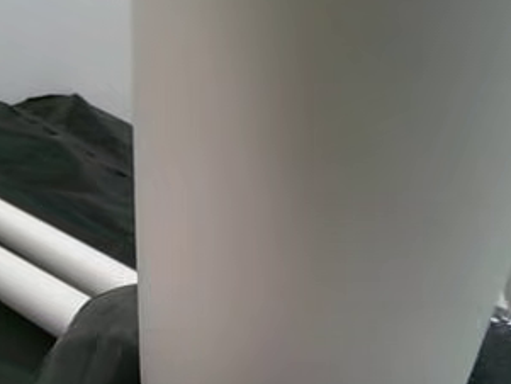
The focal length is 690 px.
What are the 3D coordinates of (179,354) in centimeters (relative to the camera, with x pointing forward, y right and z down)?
(5.9, -0.7, 1.4)

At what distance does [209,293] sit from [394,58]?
2.6 cm

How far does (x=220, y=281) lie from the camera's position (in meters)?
0.055

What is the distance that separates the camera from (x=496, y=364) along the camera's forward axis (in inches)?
2.59

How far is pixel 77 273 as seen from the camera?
1.753 feet

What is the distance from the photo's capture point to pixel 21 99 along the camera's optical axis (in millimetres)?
830

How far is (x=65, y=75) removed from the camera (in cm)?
87.6

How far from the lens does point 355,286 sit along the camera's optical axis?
0.054 meters

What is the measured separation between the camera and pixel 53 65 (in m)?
0.853

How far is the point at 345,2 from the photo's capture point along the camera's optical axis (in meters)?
0.060

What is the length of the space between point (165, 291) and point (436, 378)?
25mm

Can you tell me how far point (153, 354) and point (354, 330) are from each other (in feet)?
0.062

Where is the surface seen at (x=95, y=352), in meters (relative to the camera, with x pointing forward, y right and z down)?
(0.065, -0.016, 0.016)

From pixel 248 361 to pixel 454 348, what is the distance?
18 mm

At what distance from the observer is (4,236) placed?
1.860 ft

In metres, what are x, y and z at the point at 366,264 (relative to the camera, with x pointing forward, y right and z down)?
(0.054, 0.009, 0.006)
